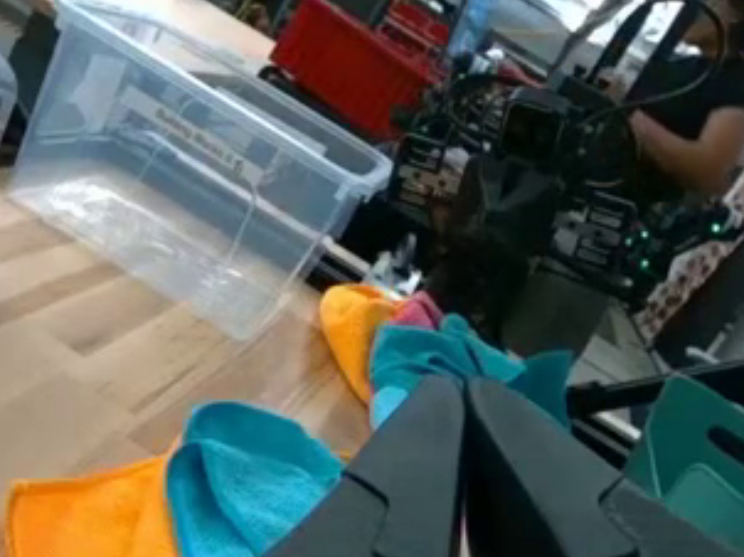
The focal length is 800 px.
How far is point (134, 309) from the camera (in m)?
0.54
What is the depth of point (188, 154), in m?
0.55
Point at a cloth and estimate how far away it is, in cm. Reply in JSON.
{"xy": [84, 521], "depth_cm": 34.1}
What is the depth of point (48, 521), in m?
0.33
